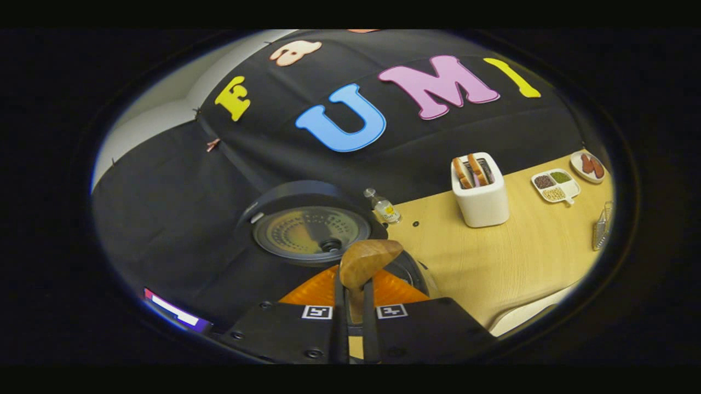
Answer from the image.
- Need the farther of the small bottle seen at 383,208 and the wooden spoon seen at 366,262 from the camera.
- My answer is the small bottle.
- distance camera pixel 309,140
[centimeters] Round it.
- Approximately 65 centimeters.
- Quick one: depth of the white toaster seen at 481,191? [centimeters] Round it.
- It's about 28 centimeters away.
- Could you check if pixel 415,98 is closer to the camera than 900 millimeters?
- Yep.
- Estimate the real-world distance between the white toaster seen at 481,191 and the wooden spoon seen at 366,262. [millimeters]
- Just about 342 millimeters.
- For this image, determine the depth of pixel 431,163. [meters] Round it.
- Close to 0.57 meters.
